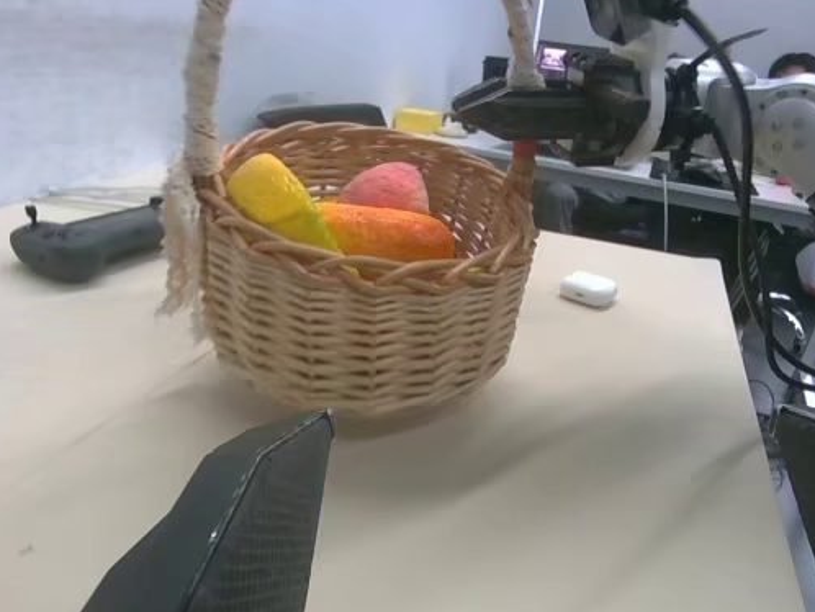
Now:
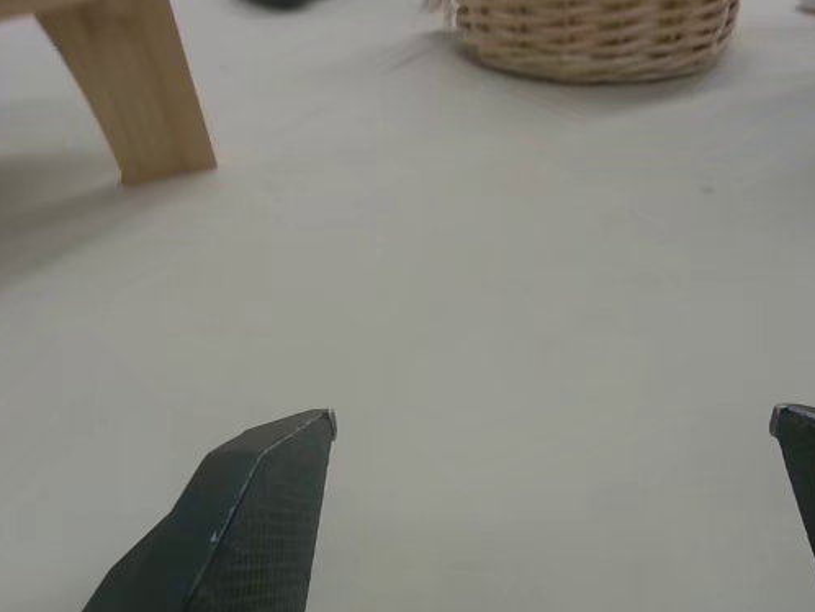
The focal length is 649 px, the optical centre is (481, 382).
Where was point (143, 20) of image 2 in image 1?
out of view
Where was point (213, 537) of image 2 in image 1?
on the gripper
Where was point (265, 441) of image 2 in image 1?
on the gripper
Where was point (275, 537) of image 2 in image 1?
on the gripper
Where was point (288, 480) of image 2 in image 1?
on the gripper
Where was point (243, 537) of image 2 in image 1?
on the gripper
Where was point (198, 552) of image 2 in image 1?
on the gripper
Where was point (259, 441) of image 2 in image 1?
on the gripper
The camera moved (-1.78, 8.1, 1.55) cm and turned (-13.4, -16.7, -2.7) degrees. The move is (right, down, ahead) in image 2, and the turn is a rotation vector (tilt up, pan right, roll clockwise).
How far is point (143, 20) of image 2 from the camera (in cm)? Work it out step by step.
In image 1: out of view, so can't triangulate
Depth by eye ≈ 26.1 cm
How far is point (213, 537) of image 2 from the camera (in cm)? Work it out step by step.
In image 1: it moves with the camera, so can't triangulate
Depth by eye ≈ 6.2 cm
